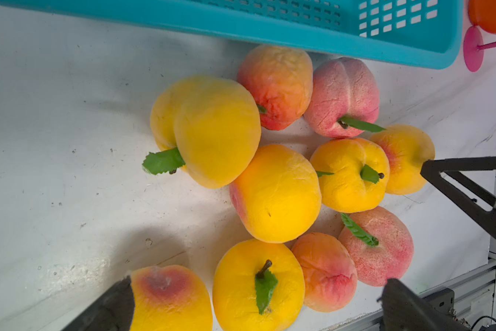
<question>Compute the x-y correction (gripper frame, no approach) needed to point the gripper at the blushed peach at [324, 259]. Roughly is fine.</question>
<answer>Move 3 inches right and 4 inches down.</answer>
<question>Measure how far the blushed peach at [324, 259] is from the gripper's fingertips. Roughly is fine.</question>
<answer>Estimated at 6 inches.</answer>
